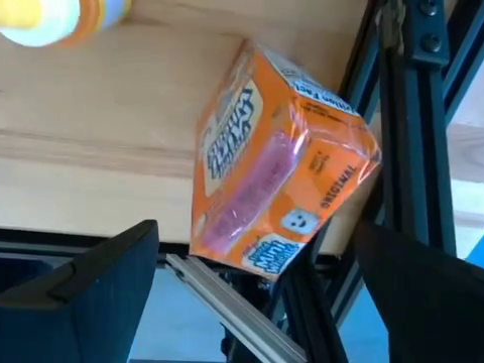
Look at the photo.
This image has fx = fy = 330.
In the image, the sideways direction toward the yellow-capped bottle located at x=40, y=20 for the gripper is left.
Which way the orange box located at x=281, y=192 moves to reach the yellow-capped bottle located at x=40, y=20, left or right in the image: left.
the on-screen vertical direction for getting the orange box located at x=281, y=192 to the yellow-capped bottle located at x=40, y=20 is up
